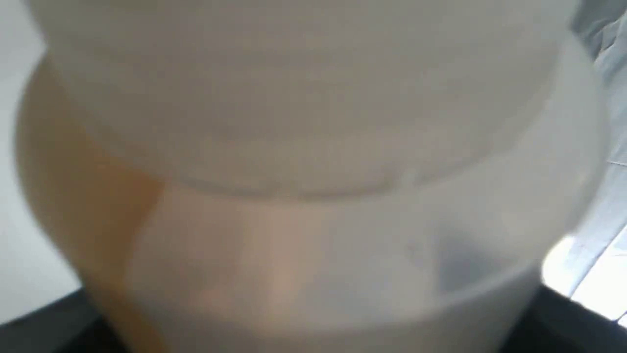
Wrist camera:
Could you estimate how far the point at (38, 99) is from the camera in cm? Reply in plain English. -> It's 24.1 centimetres away.
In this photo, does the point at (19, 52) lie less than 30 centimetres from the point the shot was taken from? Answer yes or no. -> yes
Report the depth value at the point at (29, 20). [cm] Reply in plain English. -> Close to 22.4 centimetres.
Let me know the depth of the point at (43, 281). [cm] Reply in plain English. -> The depth is 29.5 centimetres.
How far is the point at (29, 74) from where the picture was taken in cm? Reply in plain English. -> It's 23.2 centimetres away.
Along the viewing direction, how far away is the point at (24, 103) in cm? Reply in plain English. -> 23.6 centimetres.
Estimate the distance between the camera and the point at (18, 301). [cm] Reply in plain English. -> Somewhere near 28.3 centimetres.
